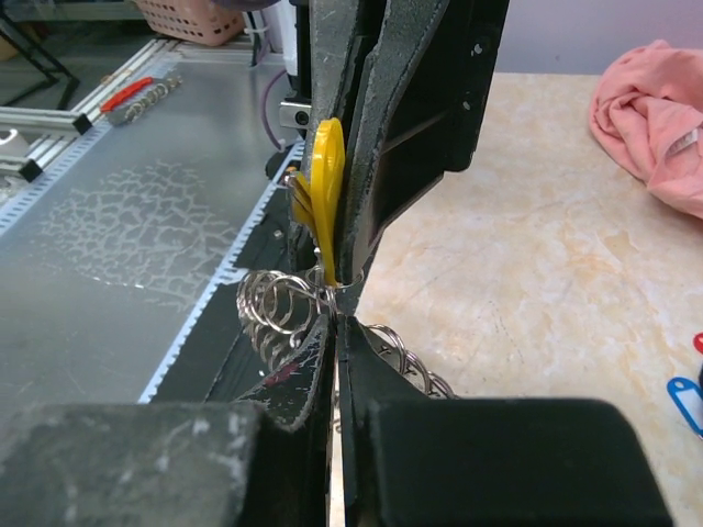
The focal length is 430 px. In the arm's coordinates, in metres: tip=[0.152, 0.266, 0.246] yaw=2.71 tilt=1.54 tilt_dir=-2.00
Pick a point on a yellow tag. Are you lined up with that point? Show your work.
Yellow tag: pixel (327, 150)
Where the gripper would land, going straight down: (380, 479)
Error right in the picture ≈ 0.008 m, ignoring height (the point only appears left of the landing spot because of the viewpoint)
Error up in the picture ≈ -0.005 m, ignoring height (the point only appears above the landing spot because of the viewpoint)
Picture right, in the arm's axes = (cos(yaw), sin(yaw)) = (cos(2.71), sin(2.71)) = (-0.908, 0.418)
Picture up, in the arm's axes = (-sin(yaw), cos(yaw)) = (-0.418, -0.908)
Move = error right × picture right + error up × picture up = 0.008 × (-0.908, 0.418) + (-0.005) × (-0.418, -0.908) = (-0.005, 0.008) m
Goal = tip + move = (0.152, 0.266) + (-0.005, 0.008) = (0.147, 0.274) m
Length of the move = √((-0.005)² + 0.008²) = 0.009 m
Lined up (within 0.02 m)? 0.009 < 0.02, so yes
